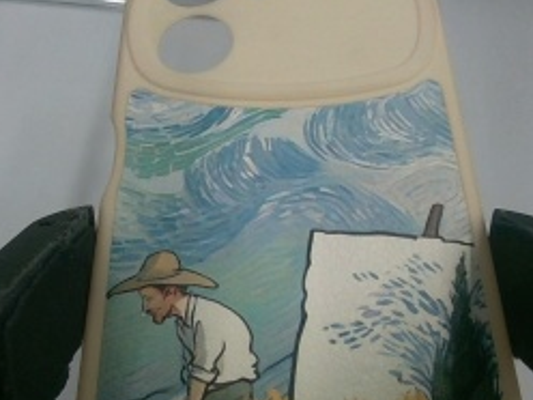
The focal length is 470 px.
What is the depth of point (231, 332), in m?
0.07
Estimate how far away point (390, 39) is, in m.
0.10
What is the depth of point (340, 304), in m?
0.07
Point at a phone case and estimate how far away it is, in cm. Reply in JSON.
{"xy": [295, 332], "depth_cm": 7.3}
